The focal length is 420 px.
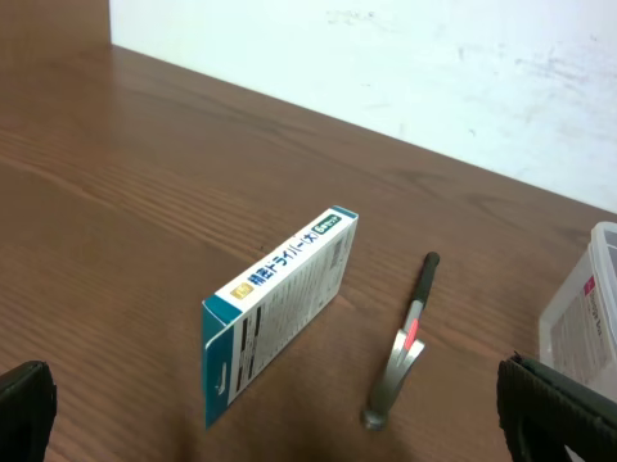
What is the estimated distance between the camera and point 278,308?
0.242 metres

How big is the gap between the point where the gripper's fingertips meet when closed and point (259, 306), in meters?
0.124

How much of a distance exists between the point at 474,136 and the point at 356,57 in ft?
0.634

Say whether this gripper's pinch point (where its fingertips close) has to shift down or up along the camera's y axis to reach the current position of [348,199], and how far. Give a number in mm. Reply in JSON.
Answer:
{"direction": "up", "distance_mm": 68}

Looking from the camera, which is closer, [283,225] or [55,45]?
[283,225]

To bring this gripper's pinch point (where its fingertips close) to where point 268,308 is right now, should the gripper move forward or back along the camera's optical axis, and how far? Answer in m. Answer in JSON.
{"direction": "forward", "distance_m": 0.134}

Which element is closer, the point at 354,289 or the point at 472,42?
the point at 354,289

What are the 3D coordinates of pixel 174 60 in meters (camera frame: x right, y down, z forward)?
(-0.217, -0.275, 0.663)

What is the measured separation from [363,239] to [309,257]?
0.546 ft

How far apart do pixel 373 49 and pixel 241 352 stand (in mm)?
468

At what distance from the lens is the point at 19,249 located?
0.305m

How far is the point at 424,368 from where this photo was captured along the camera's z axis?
30.1 centimetres

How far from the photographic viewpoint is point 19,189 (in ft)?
1.171

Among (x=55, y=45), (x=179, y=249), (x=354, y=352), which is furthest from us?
(x=55, y=45)

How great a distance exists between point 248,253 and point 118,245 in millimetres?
105

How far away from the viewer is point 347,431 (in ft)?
0.828

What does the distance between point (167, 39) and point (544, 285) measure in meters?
0.619

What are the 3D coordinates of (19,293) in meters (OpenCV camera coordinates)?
(-0.198, 0.043, 0.275)

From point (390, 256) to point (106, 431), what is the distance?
26.9 centimetres

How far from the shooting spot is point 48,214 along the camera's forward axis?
1.113ft

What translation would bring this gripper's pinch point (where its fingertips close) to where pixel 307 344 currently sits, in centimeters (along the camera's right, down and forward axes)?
(0.4, 4.7, 20.1)

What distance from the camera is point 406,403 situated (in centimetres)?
27.7

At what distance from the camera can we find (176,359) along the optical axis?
0.263 meters

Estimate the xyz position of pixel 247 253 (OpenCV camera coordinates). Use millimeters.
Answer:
(-52, 19, 355)

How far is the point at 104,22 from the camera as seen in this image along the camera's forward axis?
25.65 inches

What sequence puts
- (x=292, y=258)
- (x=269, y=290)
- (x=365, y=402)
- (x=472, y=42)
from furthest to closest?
(x=472, y=42) > (x=365, y=402) > (x=292, y=258) > (x=269, y=290)

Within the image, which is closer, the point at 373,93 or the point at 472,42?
the point at 472,42
